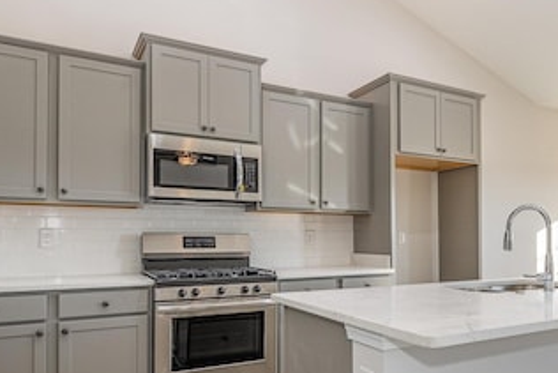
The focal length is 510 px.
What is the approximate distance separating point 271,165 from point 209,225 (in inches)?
25.5

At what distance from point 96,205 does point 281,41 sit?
6.62ft

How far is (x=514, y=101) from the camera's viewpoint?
5.52 m

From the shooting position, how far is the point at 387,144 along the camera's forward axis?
399cm

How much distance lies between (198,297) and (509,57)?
13.1 feet

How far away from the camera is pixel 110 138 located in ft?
11.3

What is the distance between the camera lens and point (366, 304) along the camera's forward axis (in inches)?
70.5

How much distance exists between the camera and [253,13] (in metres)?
4.43

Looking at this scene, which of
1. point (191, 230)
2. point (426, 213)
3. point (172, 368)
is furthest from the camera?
point (426, 213)

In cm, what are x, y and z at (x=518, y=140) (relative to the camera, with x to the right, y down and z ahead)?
(276, -54, 550)

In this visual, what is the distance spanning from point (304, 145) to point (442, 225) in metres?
1.64

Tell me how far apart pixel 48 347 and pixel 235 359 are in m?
1.03

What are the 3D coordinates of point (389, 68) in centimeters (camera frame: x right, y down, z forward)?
(109, -112, 487)

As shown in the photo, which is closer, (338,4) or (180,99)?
(180,99)

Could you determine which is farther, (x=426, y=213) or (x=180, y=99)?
(x=426, y=213)

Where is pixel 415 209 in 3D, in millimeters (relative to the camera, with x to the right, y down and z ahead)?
(1320, 222, 4677)

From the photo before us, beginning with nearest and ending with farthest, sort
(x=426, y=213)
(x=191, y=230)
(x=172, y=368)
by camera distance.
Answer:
(x=172, y=368), (x=191, y=230), (x=426, y=213)

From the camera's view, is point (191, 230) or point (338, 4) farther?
point (338, 4)

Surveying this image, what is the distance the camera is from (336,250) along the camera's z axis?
4368mm

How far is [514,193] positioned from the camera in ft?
17.6

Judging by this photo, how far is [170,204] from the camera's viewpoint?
373 cm

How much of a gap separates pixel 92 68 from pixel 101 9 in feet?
2.48

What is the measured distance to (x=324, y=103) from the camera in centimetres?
408
